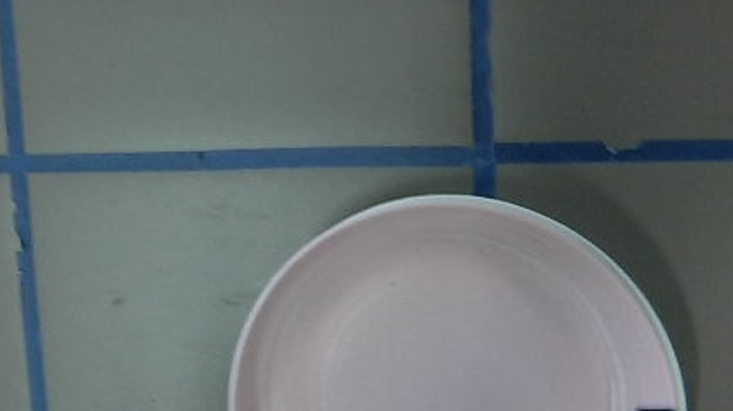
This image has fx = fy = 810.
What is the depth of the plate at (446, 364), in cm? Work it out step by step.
Actual size ≈ 20.4 cm
Edge pixels: (232, 375), (679, 375)
Size in the image = 679 - 232 = 447 px
Distance = focal length · actual size / size in the image = 810 · 20.4 / 447 = 37.0 cm
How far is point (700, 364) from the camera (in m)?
0.379
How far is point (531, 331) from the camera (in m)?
0.385
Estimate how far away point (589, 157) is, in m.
0.378
